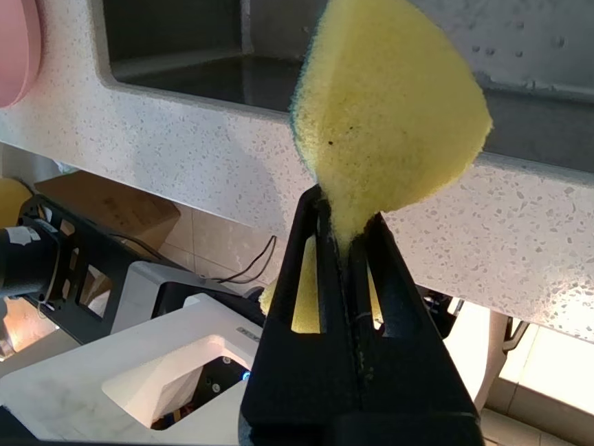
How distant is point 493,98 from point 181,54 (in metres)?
0.338

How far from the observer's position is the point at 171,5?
48.7 centimetres

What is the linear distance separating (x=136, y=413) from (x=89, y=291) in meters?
0.256

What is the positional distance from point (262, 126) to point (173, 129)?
98 mm

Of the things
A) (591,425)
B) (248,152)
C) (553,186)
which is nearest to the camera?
(553,186)

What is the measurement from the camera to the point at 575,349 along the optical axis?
1140 mm

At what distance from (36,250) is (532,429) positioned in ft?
4.325

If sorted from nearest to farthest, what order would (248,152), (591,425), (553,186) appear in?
(553,186) → (248,152) → (591,425)

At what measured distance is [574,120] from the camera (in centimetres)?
35.2

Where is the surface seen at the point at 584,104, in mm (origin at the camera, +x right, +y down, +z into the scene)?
(257, -106, 396)

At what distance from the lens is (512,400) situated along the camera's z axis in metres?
1.266

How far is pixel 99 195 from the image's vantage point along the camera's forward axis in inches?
62.09

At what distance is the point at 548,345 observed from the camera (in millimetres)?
1176

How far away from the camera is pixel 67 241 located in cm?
57.5

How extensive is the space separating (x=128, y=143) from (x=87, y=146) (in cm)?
6.8

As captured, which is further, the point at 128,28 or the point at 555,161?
the point at 128,28

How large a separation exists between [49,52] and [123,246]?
0.228m

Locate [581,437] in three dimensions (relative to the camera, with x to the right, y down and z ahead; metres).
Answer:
(0.760, 0.573, 1.191)

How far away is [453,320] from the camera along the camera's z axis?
1038 millimetres

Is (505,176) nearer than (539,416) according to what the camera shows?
Yes

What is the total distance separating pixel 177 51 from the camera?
0.505m

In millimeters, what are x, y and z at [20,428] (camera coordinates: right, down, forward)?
(-160, 119, 255)

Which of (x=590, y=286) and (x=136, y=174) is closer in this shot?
(x=590, y=286)
